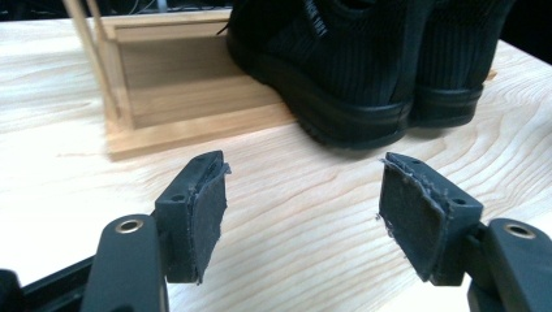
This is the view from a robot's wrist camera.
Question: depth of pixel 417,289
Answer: 183 millimeters

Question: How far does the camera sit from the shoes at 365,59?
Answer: 201 millimeters

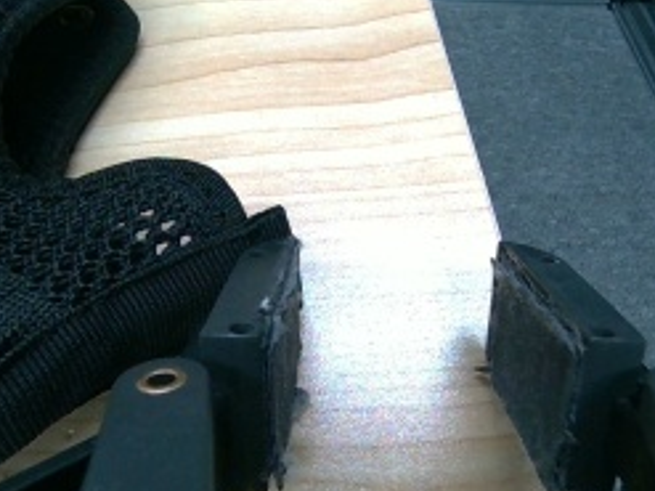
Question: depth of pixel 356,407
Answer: 110 millimeters

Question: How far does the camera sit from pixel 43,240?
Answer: 109 millimeters

